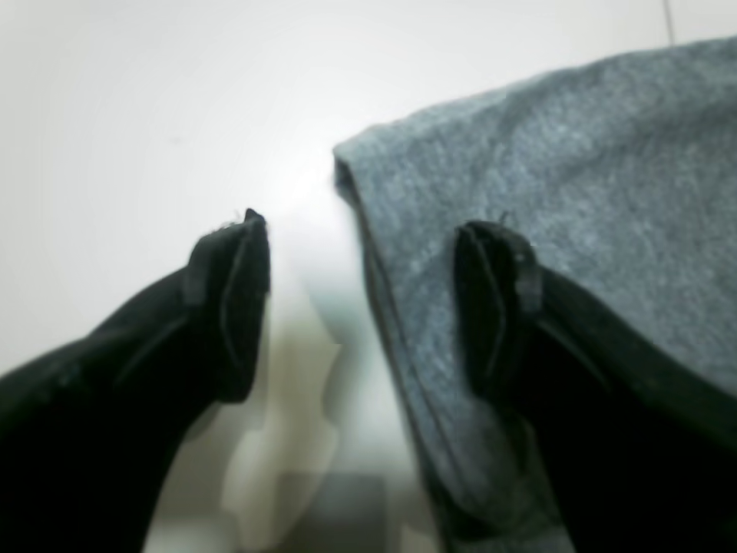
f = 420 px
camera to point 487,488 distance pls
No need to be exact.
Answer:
0.11 m.
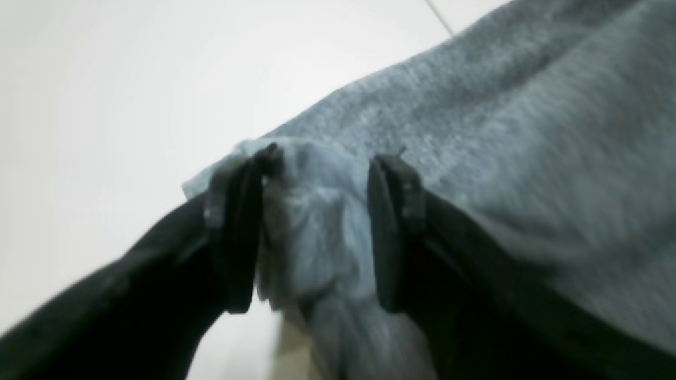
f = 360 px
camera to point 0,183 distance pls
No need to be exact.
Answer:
0.20 m.
